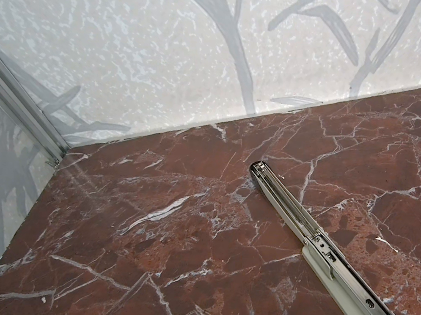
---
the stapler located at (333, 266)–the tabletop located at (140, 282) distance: 22.7cm
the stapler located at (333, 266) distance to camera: 25.6cm
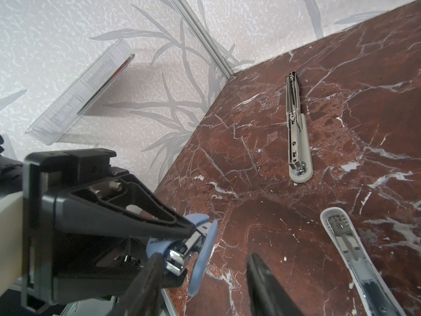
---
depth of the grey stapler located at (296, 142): 32.8cm
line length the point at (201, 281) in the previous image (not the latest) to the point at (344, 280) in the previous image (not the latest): 16.2cm
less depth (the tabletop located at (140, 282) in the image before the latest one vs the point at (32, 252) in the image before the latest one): the tabletop located at (140, 282) in the image before the latest one
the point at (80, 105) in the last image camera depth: 50.5cm
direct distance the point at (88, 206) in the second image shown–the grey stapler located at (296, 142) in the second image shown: 32.4cm
